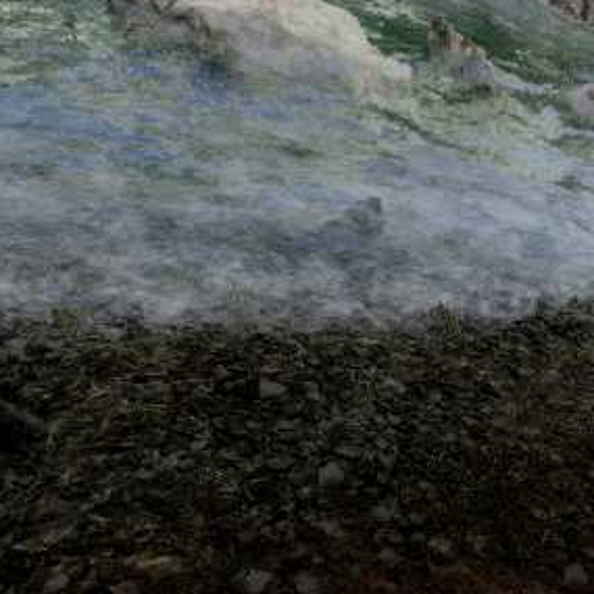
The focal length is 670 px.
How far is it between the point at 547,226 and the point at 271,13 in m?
7.98

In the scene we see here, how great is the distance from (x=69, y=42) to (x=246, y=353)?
12198 millimetres

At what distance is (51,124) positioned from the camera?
13.2 m

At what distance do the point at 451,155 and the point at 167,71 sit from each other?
254 inches

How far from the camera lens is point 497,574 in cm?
422

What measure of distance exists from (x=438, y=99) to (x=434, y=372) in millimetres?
14040

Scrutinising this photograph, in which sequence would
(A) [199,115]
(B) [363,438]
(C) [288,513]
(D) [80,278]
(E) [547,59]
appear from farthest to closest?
(E) [547,59]
(A) [199,115]
(D) [80,278]
(B) [363,438]
(C) [288,513]

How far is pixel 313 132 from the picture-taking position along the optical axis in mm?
15766

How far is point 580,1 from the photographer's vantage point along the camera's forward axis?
33918mm

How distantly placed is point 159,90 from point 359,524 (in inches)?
504

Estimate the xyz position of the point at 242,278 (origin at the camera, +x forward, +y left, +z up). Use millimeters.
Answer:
(8987, 628, 172)

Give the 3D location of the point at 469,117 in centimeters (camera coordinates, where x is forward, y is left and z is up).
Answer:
(1939, -497, 494)

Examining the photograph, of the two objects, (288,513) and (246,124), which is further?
(246,124)

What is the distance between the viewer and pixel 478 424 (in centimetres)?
612

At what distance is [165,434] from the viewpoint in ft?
18.7

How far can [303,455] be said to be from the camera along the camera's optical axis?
5492mm

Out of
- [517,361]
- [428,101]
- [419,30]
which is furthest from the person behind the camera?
[419,30]

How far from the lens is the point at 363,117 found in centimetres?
1647

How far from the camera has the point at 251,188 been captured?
40.9ft

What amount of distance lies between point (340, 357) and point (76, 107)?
9010 millimetres

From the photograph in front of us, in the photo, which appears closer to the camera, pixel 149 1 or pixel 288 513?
pixel 288 513

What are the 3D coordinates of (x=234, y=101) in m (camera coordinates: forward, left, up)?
(15.67, 1.15, 3.99)

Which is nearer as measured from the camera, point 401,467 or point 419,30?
point 401,467
